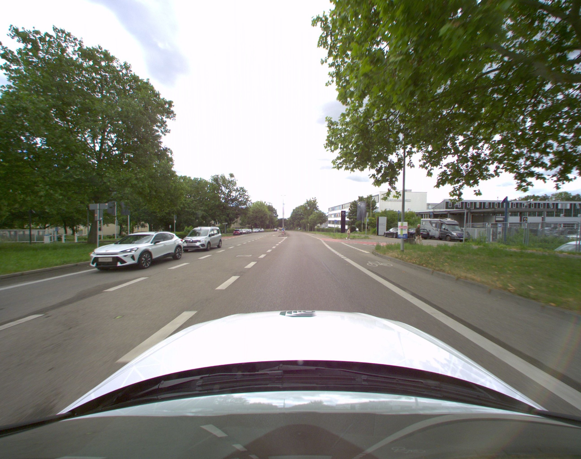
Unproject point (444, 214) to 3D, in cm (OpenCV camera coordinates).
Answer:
(2769, -254, 4012)

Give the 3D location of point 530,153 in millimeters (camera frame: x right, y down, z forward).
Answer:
(8609, -2707, 7952)

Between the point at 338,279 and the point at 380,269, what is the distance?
82.5 inches

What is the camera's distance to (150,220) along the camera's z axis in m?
38.4

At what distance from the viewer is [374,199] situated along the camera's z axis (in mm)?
57538

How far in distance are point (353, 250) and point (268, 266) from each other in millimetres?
7471

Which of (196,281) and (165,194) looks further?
(165,194)

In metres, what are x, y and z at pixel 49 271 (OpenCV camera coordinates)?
(-9.60, 1.67, 8.51)

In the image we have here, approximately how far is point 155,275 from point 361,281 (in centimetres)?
661

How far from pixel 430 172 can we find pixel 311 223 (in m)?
63.9

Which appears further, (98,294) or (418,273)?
(418,273)

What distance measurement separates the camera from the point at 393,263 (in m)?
8.98

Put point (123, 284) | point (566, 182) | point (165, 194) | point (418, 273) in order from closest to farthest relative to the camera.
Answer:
point (123, 284) < point (418, 273) < point (566, 182) < point (165, 194)

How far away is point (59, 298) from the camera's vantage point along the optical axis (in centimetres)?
493

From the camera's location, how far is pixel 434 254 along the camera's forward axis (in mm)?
9943

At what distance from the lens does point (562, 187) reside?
8594 millimetres

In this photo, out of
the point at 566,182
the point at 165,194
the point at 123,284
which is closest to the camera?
the point at 123,284

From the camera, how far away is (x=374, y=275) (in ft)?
22.6

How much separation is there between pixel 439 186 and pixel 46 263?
17327 mm

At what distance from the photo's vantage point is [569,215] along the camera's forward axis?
65.6 metres

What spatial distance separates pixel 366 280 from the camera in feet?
20.2

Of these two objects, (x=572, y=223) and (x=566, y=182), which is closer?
(x=566, y=182)

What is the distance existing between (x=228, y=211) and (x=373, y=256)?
47198mm
